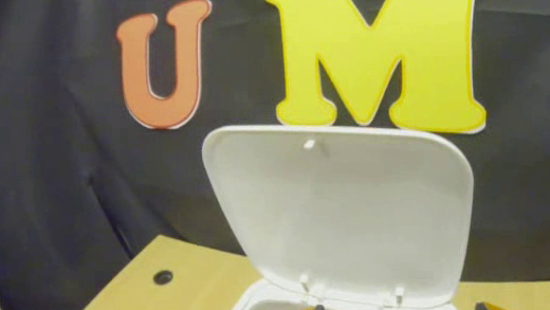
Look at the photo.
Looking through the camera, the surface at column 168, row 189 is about 0.799 metres away.
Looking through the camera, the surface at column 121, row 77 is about 0.771 metres away.
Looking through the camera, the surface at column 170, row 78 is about 0.685 metres away.
